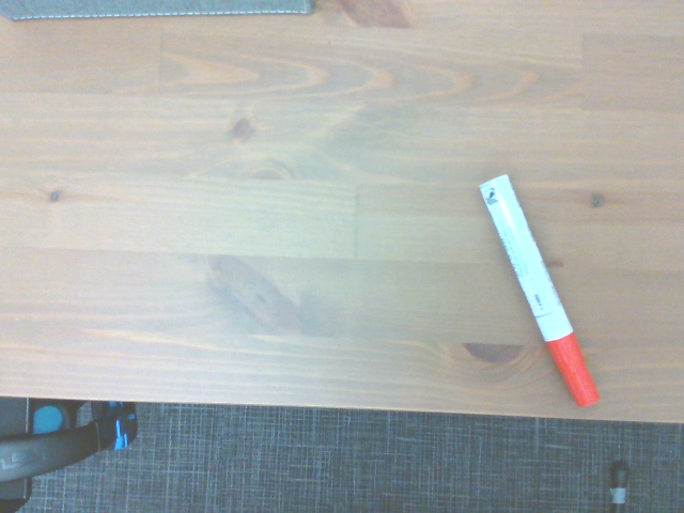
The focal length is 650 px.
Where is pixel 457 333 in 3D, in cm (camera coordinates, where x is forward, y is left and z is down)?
(36.4, -6.5, 4.3)

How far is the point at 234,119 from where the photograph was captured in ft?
1.222

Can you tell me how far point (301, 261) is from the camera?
1.206 feet

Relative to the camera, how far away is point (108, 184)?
372 mm

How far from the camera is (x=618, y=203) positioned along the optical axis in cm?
36.5

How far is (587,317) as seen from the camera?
0.363 metres

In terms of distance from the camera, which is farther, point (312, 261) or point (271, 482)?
point (271, 482)

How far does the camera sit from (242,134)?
0.372m

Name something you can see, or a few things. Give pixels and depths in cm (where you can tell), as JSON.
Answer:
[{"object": "marker", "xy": [539, 286], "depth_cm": 34.8}, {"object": "holder", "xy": [160, 8]}]

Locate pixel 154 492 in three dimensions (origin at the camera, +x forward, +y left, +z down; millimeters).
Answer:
(1112, 318, 398)

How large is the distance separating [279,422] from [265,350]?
79.0cm

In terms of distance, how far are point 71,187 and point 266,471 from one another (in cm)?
84.3

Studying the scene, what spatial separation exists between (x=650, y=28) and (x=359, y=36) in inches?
6.47

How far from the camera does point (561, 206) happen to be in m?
0.366

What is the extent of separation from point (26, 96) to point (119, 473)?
0.899 meters

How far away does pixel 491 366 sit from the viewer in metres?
0.363

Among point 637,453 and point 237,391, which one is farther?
point 637,453
